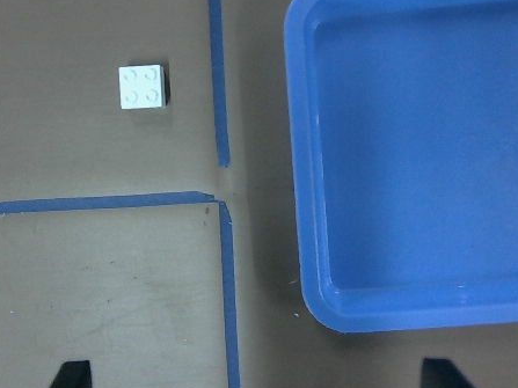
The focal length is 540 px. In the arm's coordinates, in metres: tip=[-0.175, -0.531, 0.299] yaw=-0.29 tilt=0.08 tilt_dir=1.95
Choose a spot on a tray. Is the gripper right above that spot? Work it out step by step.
Tray: at (308, 159)
Spot straight below the gripper: (250, 224)
Error right in the picture ≈ 0.046 m
Error up in the picture ≈ 0.056 m
Picture right, in the arm's axes = (cos(yaw), sin(yaw)) = (cos(-0.29), sin(-0.29)) = (0.958, -0.286)
Picture up, in the arm's axes = (-sin(yaw), cos(yaw)) = (0.286, 0.958)
Move = error right * picture right + error up * picture up = 0.046 * (0.958, -0.286) + 0.056 * (0.286, 0.958) = (0.060, 0.040) m
Target = tip + move = (-0.175, -0.531) + (0.060, 0.040) = (-0.115, -0.491) m
Distance to move = sqrt(0.060^2 + 0.040^2) = 0.072 m
Lined up (within 0.02 m)? 0.072 >= 0.02, so no
